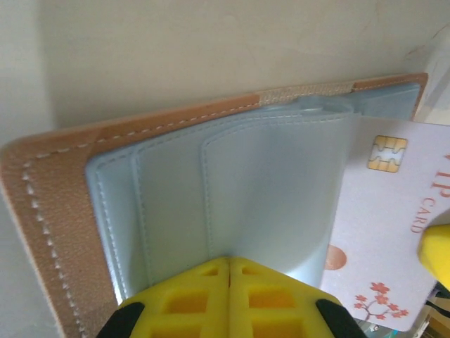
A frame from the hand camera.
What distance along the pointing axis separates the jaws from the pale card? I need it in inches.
About 0.5 inches

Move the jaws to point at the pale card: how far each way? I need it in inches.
Right by 2.3 inches, then up by 0.6 inches

